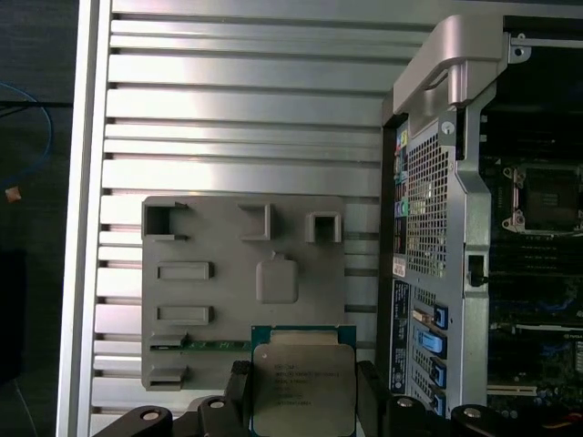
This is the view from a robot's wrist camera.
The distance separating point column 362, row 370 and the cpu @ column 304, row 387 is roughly twenty-four millimetres.
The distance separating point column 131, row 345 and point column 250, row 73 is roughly three hundred twenty-eight millimetres.
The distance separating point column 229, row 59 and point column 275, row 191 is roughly one hundred fifty-eight millimetres.
